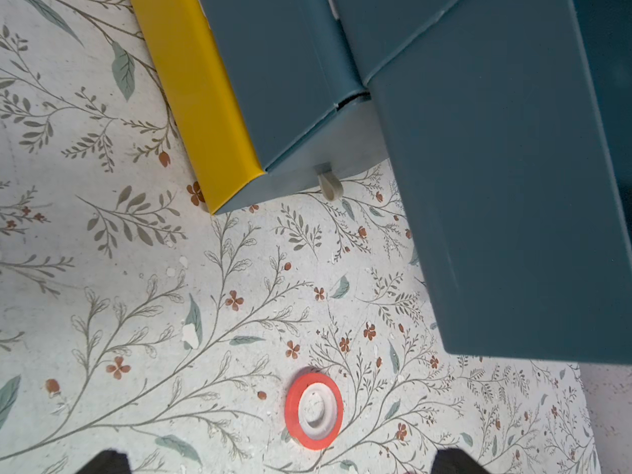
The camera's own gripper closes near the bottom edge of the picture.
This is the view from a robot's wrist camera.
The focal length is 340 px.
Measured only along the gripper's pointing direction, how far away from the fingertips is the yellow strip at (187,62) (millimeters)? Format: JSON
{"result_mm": 177}
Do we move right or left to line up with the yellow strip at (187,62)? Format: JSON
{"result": "left"}
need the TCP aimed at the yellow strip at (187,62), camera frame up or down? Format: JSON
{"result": "up"}
